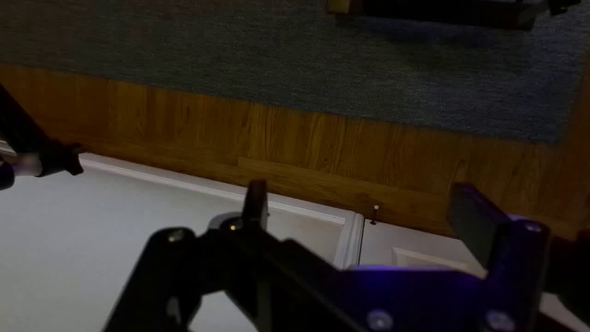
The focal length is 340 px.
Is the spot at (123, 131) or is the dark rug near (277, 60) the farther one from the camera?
The spot at (123, 131)
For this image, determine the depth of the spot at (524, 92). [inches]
50.0 inches
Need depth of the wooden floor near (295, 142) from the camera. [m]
1.546 metres
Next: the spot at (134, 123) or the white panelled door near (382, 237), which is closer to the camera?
The white panelled door near (382, 237)
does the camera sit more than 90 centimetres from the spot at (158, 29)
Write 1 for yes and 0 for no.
1
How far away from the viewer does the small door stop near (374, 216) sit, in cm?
153.3 centimetres
